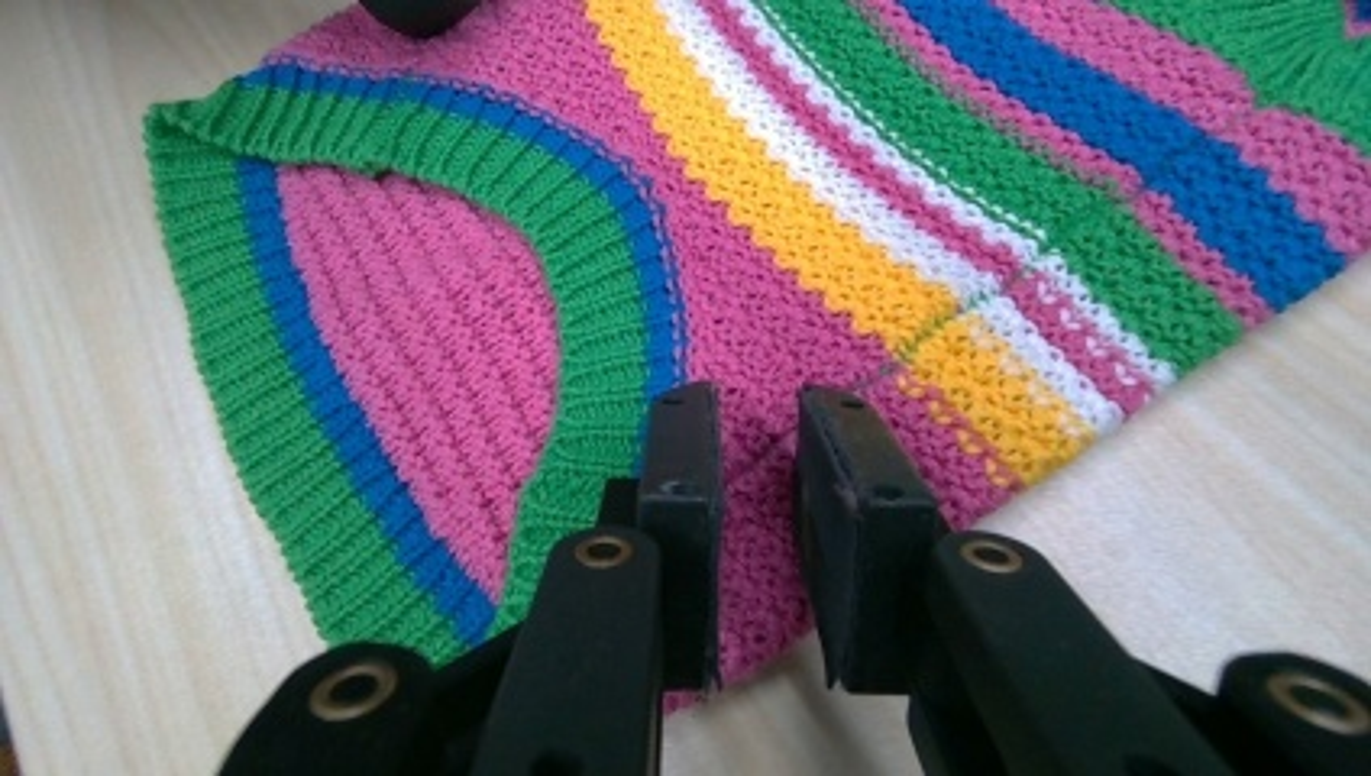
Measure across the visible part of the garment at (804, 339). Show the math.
True span ~ 16.7 cm
Opposite edges: (192, 339), (1240, 339)
Apparent span = 1240 - 192 = 1048 px
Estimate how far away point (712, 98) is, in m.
0.124
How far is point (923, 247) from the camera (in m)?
0.100
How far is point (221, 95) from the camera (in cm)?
14.3
